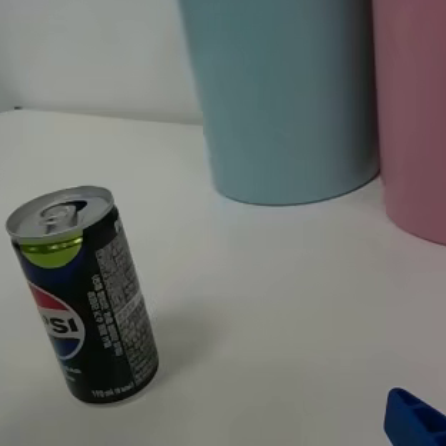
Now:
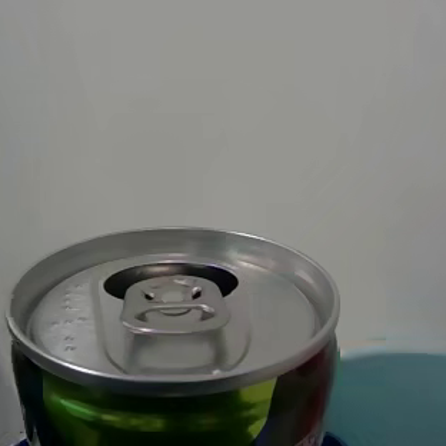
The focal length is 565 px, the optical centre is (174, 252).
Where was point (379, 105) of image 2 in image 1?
out of view
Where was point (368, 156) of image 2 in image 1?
out of view
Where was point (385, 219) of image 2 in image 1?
out of view
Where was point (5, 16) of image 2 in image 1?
out of view
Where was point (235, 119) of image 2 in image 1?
out of view
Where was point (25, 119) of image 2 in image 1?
out of view
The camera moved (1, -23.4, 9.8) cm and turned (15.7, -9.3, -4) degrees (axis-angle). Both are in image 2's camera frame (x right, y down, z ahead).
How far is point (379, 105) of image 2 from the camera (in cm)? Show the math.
Same point in image 1: out of view, so can't triangulate
Estimated depth: about 39.8 cm
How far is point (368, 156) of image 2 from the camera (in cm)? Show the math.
Same point in image 1: out of view, so can't triangulate
Estimated depth: about 41.6 cm
